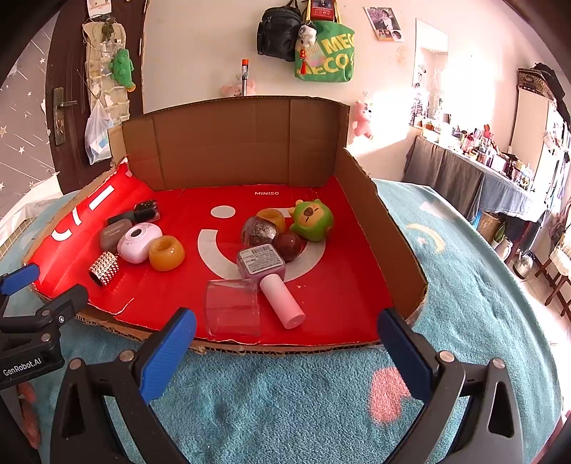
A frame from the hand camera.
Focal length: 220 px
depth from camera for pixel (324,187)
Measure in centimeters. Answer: 32.1 centimeters.
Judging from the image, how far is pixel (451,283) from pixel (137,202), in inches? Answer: 17.3 inches or so.
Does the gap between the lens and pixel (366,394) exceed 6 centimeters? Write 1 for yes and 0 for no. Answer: 1
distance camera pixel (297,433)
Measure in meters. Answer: 0.095 meters from the camera.
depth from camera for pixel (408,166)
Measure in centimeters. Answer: Depth: 132.0 centimeters.
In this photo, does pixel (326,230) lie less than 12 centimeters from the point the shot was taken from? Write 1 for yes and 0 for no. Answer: 0
